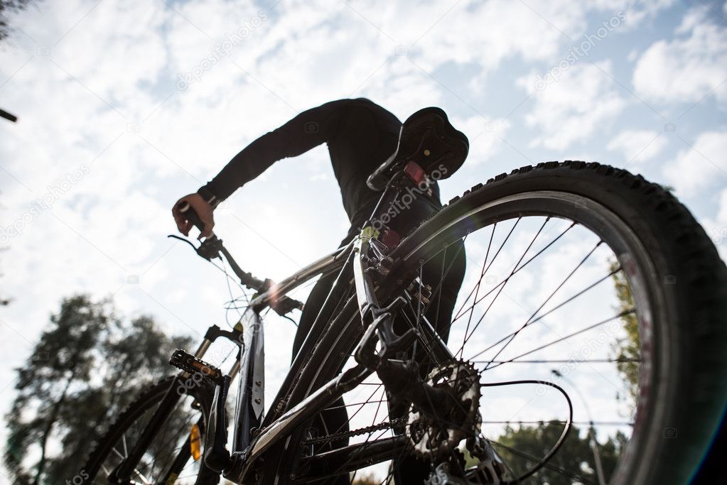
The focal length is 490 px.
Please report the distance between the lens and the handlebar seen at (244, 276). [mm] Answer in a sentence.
Along the camera's viewing axis, the handlebar seen at (244, 276) is 1572mm out.

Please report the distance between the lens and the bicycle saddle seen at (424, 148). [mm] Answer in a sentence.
Along the camera's viewing axis, the bicycle saddle seen at (424, 148) is 1004mm out.

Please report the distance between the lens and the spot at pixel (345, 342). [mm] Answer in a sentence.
Along the camera's viewing axis, the spot at pixel (345, 342) is 969mm out.

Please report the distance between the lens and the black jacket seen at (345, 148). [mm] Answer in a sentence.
Along the camera's viewing axis, the black jacket seen at (345, 148) is 1309mm out.

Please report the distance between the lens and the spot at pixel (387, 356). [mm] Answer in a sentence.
Along the camera's viewing axis, the spot at pixel (387, 356) is 703mm out.

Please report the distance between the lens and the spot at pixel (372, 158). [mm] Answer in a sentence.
Along the camera's viewing axis, the spot at pixel (372, 158) is 1280mm out.

